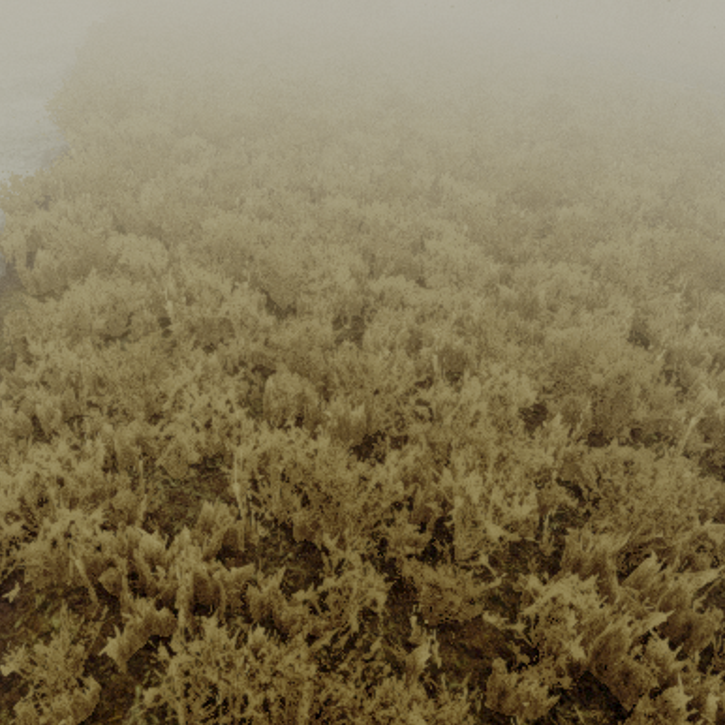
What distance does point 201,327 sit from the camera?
5.19 meters

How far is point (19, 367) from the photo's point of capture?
4.40 m

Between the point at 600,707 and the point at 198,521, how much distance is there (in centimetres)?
226

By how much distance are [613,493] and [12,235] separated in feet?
19.3

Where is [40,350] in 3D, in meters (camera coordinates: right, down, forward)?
(-2.40, -0.10, 4.29)

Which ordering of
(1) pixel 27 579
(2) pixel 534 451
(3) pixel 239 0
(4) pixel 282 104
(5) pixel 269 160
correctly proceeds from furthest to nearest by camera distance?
(3) pixel 239 0 → (4) pixel 282 104 → (5) pixel 269 160 → (2) pixel 534 451 → (1) pixel 27 579

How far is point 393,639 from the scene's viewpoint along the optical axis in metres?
3.31

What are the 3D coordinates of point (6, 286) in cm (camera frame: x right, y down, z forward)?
(-357, -77, 568)

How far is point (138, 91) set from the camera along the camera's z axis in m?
12.0

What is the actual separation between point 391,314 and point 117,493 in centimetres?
285

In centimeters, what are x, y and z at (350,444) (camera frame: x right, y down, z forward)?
(-10, 55, 424)

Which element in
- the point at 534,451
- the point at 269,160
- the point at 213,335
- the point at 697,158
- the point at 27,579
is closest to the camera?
the point at 27,579

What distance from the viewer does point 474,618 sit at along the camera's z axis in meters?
3.49

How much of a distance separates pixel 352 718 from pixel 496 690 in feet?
2.61

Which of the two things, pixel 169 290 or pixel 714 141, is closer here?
pixel 169 290

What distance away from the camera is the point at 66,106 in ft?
32.3

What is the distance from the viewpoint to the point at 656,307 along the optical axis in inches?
250

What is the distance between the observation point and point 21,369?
4420 millimetres

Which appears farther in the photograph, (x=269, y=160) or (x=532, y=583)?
(x=269, y=160)

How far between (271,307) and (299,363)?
1.37 m

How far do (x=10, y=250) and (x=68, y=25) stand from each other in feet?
83.4

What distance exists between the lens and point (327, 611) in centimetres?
319

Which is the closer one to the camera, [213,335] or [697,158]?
[213,335]
